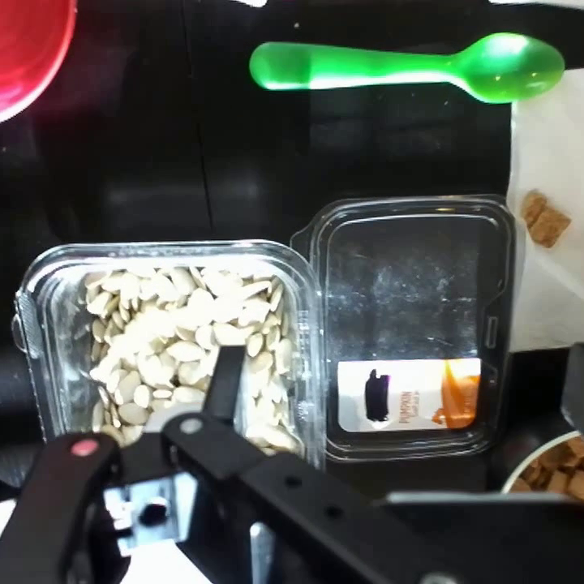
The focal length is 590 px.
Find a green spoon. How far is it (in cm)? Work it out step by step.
Location: (375, 67)
Opposite edges: (249, 68), (564, 68)
Size in pixels = 564 − 249 = 315 px
Actual size ≈ 16.1 cm
Distance from the camera = focal length × actual size ÷ size in pixels = 590 × 16.1 ÷ 315 = 30.2 cm
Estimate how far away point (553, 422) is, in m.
0.344
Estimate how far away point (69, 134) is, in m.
0.314
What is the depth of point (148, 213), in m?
0.332
